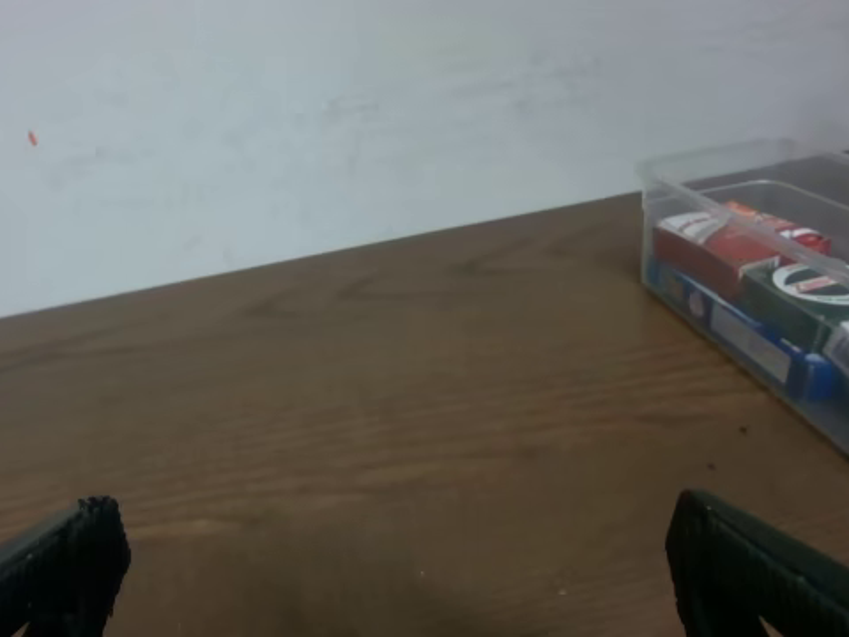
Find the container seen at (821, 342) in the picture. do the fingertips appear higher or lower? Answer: Lower.
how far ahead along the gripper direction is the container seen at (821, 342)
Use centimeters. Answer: 20.5 cm.
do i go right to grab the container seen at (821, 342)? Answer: yep
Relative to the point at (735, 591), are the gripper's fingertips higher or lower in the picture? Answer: Higher.
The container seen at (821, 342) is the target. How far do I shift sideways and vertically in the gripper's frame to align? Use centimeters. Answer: 24.1 cm to the right / 7.7 cm down.
